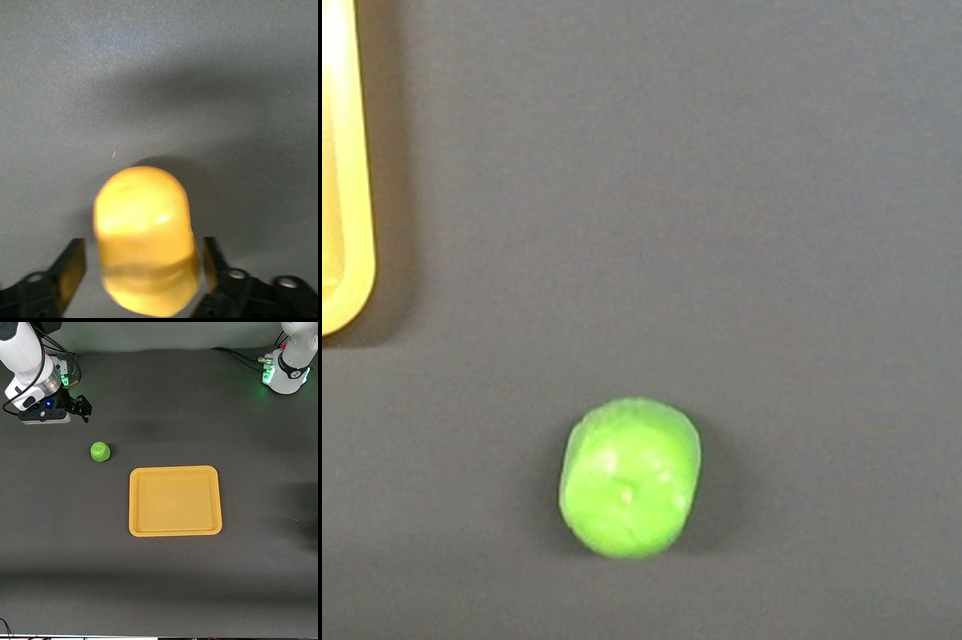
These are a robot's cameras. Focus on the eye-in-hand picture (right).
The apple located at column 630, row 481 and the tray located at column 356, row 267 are 17.1 cm apart.
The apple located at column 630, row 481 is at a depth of 38.3 cm.
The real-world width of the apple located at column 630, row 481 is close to 6.3 cm.
